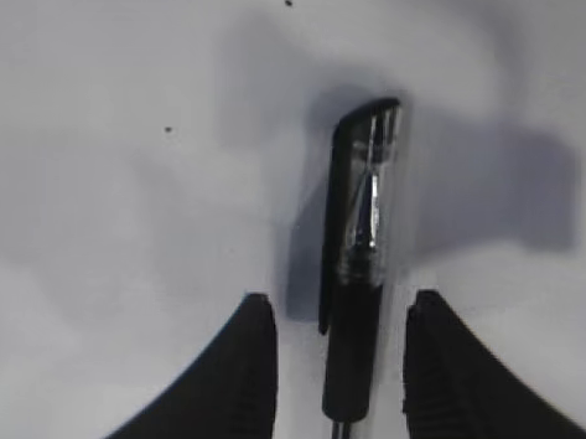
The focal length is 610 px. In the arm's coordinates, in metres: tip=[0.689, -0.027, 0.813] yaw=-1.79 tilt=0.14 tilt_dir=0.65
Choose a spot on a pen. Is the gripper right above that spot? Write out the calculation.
Pen: at (359, 243)
Spot straight below the gripper: (337, 300)
Offset right in the picture ≈ 0.005 m
Offset up in the picture ≈ 0.011 m
Picture right, in the arm's axes = (cos(yaw), sin(yaw)) = (cos(-1.79), sin(-1.79)) = (-0.217, -0.976)
Picture up, in the arm's axes = (-sin(yaw), cos(yaw)) = (0.976, -0.217)
Move = offset right × picture right + offset up × picture up = 0.005 × (-0.217, -0.976) + 0.011 × (0.976, -0.217) = (0.010, -0.007) m
Target = tip + move = (0.689, -0.027) + (0.010, -0.007) = (0.699, -0.034) m
Length of the move = √(0.010² + (-0.007)²) = 0.012 m
Lined up (within 0.02 m)? 0.012 < 0.02, so yes
